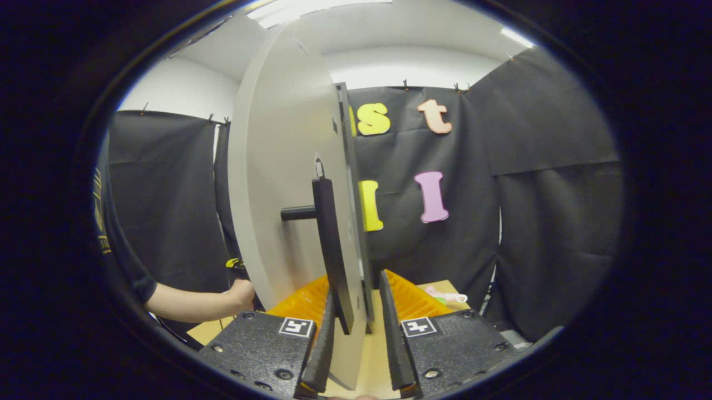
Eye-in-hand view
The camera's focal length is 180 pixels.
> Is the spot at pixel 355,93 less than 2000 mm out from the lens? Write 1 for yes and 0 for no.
1
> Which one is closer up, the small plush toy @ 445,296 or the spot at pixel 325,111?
the spot at pixel 325,111
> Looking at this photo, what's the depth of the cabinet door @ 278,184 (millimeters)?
about 131 mm
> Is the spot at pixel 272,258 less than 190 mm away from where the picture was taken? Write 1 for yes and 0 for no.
1
